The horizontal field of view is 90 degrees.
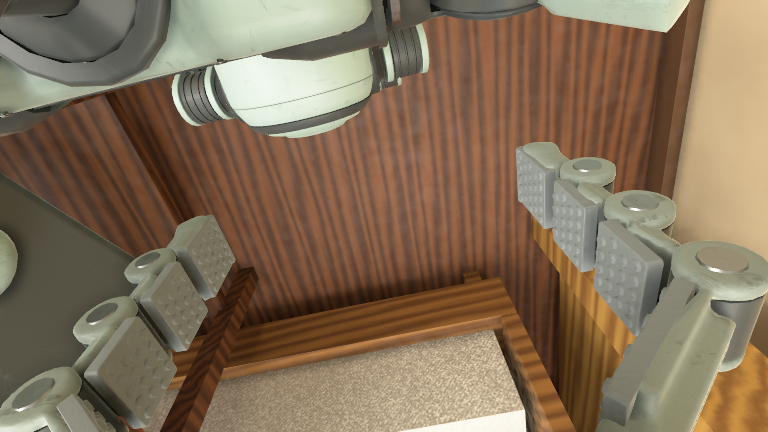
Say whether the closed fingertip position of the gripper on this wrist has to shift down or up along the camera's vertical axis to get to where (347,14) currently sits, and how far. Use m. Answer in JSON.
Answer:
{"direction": "up", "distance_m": 0.086}

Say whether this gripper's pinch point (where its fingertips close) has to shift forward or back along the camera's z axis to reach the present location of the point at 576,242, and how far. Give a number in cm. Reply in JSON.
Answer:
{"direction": "back", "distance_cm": 4.2}

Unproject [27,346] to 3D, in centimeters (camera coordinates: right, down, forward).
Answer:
(-12.0, 4.4, 12.9)

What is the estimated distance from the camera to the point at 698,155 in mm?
1122

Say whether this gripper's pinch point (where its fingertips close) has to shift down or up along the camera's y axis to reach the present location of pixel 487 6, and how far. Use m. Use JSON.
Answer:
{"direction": "up", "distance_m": 0.108}

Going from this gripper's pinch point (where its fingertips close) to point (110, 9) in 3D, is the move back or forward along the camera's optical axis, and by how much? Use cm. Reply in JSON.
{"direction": "forward", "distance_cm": 2.5}

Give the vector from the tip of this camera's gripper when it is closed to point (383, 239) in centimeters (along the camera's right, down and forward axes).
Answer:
(0.5, 8.9, 124.2)

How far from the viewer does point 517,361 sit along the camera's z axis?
42.93 inches

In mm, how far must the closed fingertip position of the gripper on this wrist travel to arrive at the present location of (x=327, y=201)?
1175

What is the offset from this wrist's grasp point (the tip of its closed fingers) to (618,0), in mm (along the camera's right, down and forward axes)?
(106, -87, 12)

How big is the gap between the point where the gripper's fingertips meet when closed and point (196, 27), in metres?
0.117

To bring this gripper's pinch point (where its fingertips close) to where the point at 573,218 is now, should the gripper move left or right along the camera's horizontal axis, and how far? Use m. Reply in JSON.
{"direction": "right", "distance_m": 0.059}

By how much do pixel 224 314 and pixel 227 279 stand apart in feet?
0.870

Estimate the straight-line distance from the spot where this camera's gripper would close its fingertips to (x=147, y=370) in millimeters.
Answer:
86

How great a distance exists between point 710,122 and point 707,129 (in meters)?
0.022

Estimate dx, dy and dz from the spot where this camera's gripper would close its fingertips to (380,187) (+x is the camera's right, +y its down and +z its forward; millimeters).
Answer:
(-5, -92, 1143)

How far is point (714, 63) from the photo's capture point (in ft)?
3.293

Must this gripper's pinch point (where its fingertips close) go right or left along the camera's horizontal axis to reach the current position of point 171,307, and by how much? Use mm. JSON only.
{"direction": "left", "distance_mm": 56}

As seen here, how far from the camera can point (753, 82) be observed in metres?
0.910

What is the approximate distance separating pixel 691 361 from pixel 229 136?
50.07 inches
